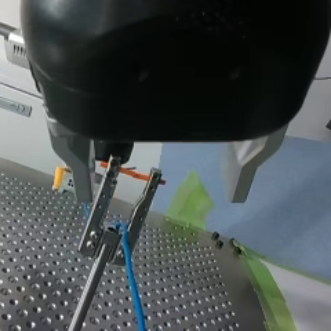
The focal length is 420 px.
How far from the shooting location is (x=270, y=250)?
84.5 centimetres

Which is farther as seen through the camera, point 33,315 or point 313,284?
point 313,284

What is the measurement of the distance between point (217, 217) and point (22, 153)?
0.547 meters

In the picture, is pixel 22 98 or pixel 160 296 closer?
pixel 160 296

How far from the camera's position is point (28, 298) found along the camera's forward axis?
0.353m

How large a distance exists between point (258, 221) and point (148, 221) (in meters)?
0.357

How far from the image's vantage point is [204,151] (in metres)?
1.047

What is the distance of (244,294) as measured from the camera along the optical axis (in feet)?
1.713

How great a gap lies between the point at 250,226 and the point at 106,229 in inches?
26.73

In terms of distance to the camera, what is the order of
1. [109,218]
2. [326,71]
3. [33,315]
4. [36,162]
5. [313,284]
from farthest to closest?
[326,71] > [36,162] > [313,284] > [109,218] > [33,315]

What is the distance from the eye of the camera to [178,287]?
1.545ft

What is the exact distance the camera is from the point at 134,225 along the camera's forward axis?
0.816ft

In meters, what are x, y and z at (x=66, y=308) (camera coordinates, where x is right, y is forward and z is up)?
(-0.086, 0.359, -0.125)

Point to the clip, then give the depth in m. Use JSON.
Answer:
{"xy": [120, 207], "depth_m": 0.633}

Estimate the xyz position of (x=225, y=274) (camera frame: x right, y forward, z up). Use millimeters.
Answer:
(78, 552, -143)

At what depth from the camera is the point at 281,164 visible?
3.458ft

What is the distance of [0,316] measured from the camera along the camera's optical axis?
1.038ft

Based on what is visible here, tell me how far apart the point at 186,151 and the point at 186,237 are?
439mm
